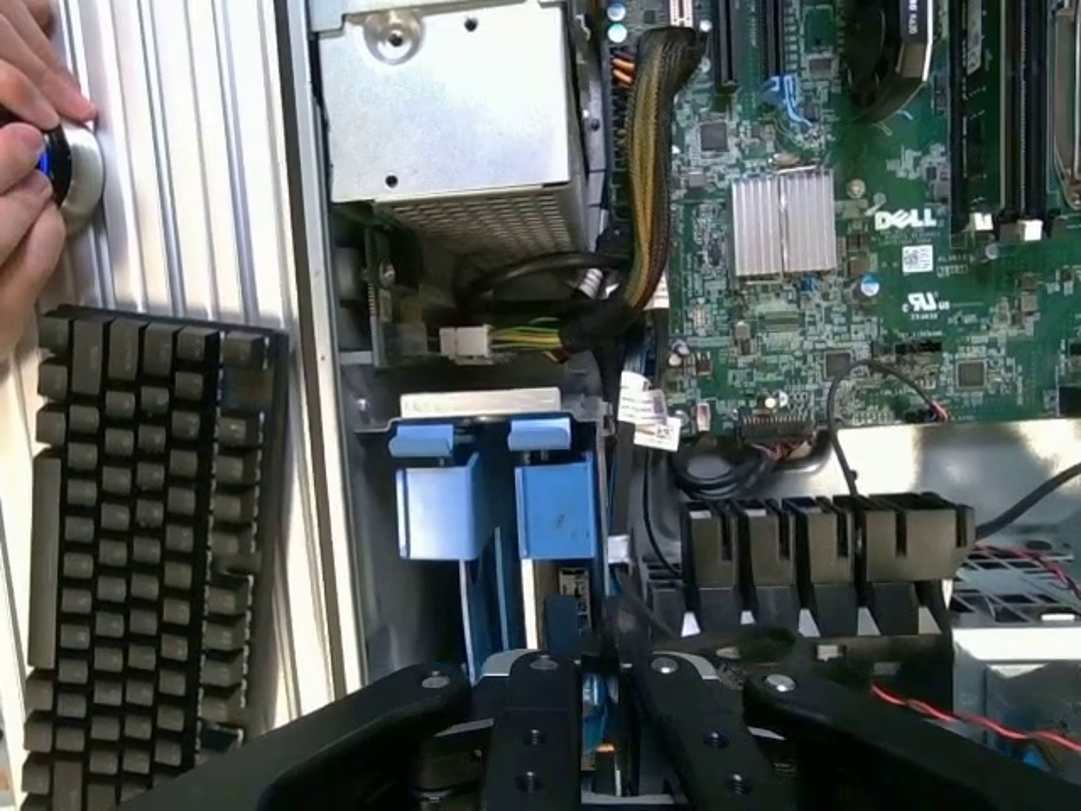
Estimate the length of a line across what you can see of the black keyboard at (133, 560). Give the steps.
True size ≈ 12.2 cm
Edges: (32, 557), (265, 566)
Size in pixels = √((265 − 32)² + (566 − 557)²) = 233 px
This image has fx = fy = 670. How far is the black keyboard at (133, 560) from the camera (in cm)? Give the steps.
Distance from the camera = focal length × true size ÷ size in pixels = 670 × 12.2 ÷ 233 = 35.1 cm
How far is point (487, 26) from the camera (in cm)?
16.5
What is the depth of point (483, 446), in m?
0.201
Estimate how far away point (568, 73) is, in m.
0.166
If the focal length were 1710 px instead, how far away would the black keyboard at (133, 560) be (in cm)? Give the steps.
Distance from the camera = focal length × true size ÷ size in pixels = 1710 × 12.2 ÷ 233 = 89.5 cm
